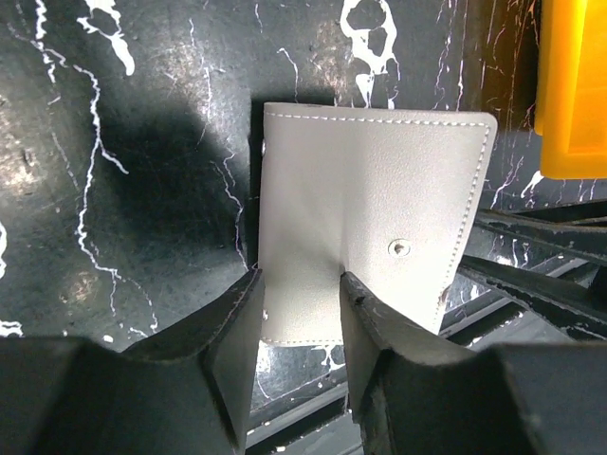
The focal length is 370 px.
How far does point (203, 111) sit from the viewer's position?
128 mm

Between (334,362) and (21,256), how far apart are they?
162 mm

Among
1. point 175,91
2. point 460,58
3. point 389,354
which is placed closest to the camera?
point 389,354

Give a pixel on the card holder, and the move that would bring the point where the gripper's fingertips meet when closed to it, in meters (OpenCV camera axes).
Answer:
(378, 190), offset (0.028, -0.034, -0.017)

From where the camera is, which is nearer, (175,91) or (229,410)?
(229,410)

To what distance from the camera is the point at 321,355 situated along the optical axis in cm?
20.9

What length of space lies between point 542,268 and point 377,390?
0.892ft

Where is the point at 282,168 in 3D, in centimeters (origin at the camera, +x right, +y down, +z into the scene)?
(-0.8, -2.2, 13.1)

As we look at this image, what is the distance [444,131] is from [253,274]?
0.083 meters

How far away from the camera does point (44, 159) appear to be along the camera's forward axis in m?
0.113

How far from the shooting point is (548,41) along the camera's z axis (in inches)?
6.58

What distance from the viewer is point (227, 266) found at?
15.8cm

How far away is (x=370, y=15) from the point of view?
14.2 centimetres

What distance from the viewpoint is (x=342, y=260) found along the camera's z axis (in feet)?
0.482

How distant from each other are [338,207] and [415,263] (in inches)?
1.58

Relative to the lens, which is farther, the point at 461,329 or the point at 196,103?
the point at 461,329

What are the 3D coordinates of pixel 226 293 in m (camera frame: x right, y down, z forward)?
(-0.024, 0.019, 0.115)

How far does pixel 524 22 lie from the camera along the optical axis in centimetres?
17.8
